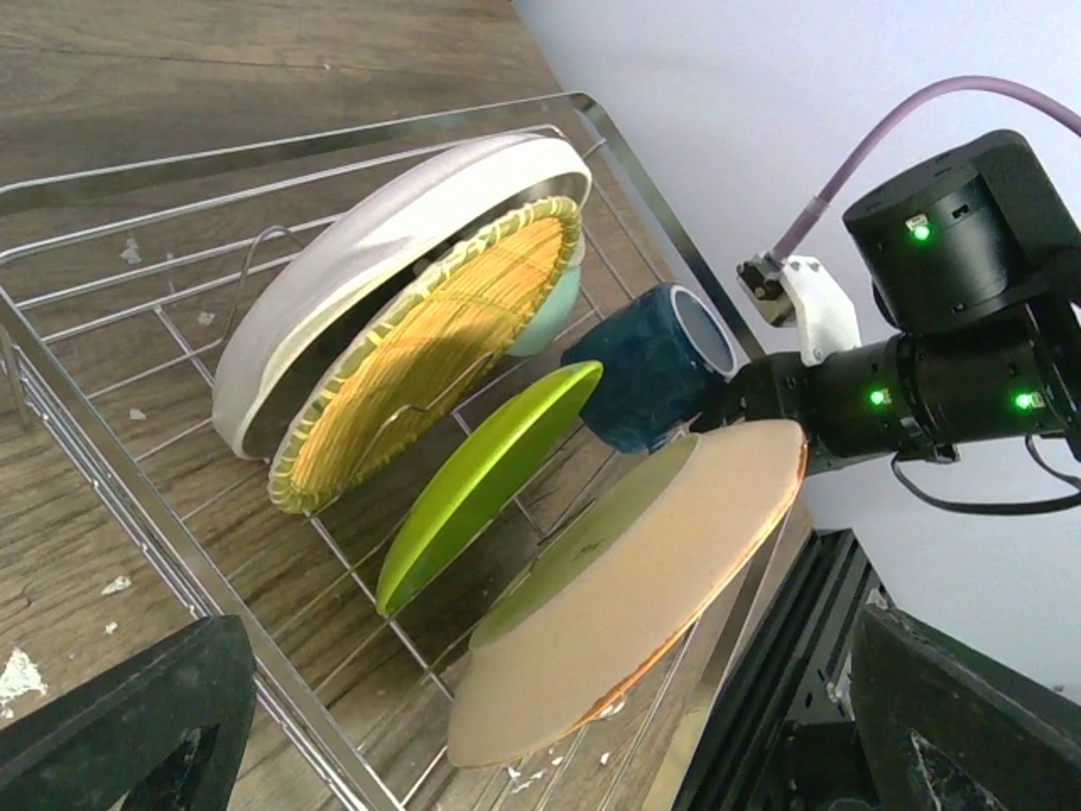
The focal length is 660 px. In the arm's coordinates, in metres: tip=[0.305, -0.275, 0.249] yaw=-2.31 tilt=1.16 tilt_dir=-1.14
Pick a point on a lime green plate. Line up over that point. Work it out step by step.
Lime green plate: pixel (504, 451)
Spot straight below the gripper: (137, 765)
Gap right in the image ≈ 0.062 m
Gap up in the image ≈ 0.096 m
Image right, in the arm's axes = (cos(yaw), sin(yaw)) = (cos(-2.31), sin(-2.31)) = (-0.674, -0.739)
Image up, in the arm's axes = (-sin(yaw), cos(yaw)) = (0.739, -0.674)
Move = gap right × image right + gap up × image up = 0.062 × (-0.674, -0.739) + 0.096 × (0.739, -0.674) = (0.029, -0.111) m
New position = tip + move = (0.305, -0.275) + (0.029, -0.111) = (0.334, -0.386) m
Distance to move = √(0.029² + (-0.111)²) = 0.115 m
Lined up to begin with (within 0.02 m)? 0.115 ≥ 0.02, so no
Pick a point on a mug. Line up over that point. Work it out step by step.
Mug: pixel (666, 353)
Spot straight below the gripper: (137, 765)
Gap right in the image ≈ 0.194 m
Gap up in the image ≈ 0.218 m
Image right, in the arm's axes = (cos(yaw), sin(yaw)) = (cos(-2.31), sin(-2.31)) = (-0.674, -0.739)
Image up, in the arm's axes = (-sin(yaw), cos(yaw)) = (0.739, -0.674)
Move = gap right × image right + gap up × image up = 0.194 × (-0.674, -0.739) + 0.218 × (0.739, -0.674) = (0.030, -0.290) m
New position = tip + move = (0.305, -0.275) + (0.030, -0.290) = (0.335, -0.565) m
Distance to move = √(0.030² + (-0.290)²) = 0.292 m
Lined up to begin with (within 0.02 m)? 0.292 ≥ 0.02, so no
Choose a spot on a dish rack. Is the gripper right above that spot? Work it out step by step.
Dish rack: pixel (122, 303)
Spot straight below the gripper: (137, 765)
Gap right in the image ≈ -0.064 m
Gap up in the image ≈ 0.189 m
Image right, in the arm's axes = (cos(yaw), sin(yaw)) = (cos(-2.31), sin(-2.31)) = (-0.674, -0.739)
Image up, in the arm's axes = (-sin(yaw), cos(yaw)) = (0.739, -0.674)
Move = gap right × image right + gap up × image up = -0.064 × (-0.674, -0.739) + 0.189 × (0.739, -0.674) = (0.183, -0.080) m
New position = tip + move = (0.305, -0.275) + (0.183, -0.080) = (0.488, -0.355) m
Distance to move = √(0.183² + (-0.080)²) = 0.200 m
Lined up (within 0.02 m)? 0.200 ≥ 0.02, so no
